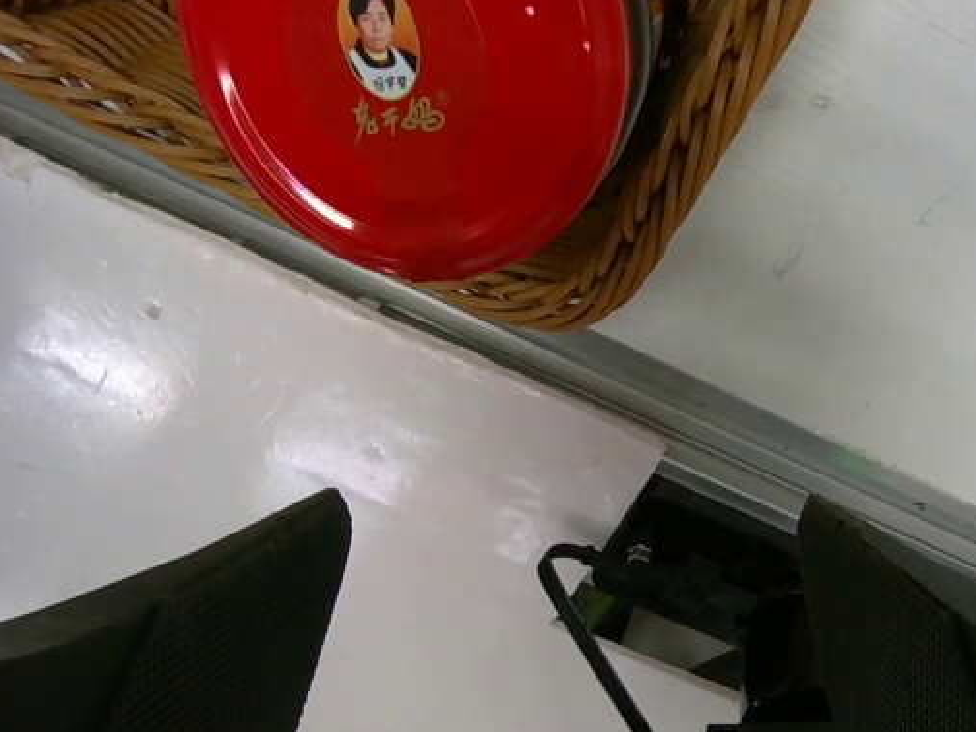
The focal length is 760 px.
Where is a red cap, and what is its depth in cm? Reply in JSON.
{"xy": [419, 103], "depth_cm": 10.6}
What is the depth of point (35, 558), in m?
0.434
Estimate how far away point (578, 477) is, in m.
0.327
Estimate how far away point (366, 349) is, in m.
0.307
